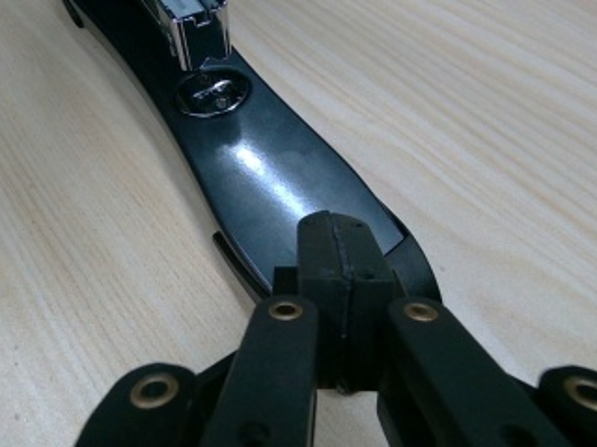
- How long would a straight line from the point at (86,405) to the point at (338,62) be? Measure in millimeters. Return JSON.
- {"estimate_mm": 158}
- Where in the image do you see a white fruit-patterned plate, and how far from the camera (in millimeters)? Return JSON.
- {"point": null, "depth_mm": null}
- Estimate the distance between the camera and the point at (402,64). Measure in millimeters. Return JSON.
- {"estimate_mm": 179}
